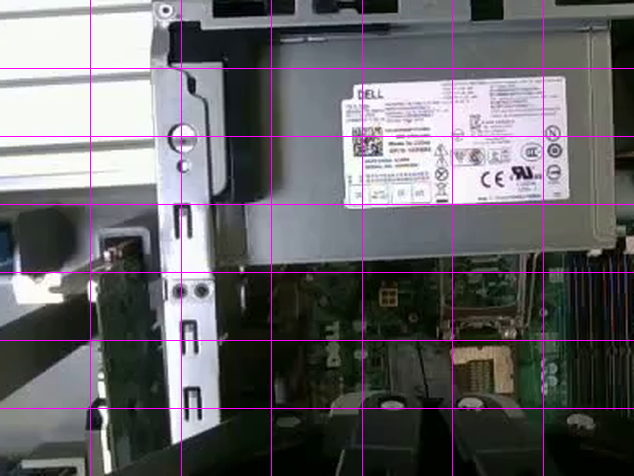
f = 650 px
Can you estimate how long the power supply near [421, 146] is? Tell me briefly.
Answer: around 0.121 meters
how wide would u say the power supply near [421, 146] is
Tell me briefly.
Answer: Just about 0.078 meters.
